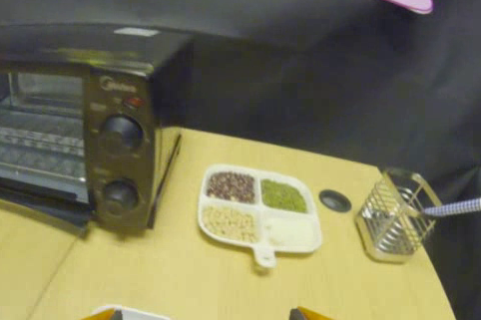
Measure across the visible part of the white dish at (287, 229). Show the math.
Real size ≈ 15.4 cm
Edge pixels: (198, 207), (319, 228)
Size in pixels = √((319 − 198)² + (228 − 207)²) = 123 px
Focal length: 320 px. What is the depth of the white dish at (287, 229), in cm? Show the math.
Distance from the camera = focal length × real size / size in pixels = 320 × 15.4 / 123 = 40.1 cm
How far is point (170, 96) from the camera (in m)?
0.31
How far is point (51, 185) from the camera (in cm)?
33.8
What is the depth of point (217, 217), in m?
0.38
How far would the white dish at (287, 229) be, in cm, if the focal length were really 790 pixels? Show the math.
Distance from the camera = focal length × real size / size in pixels = 790 × 15.4 / 123 = 98.9 cm
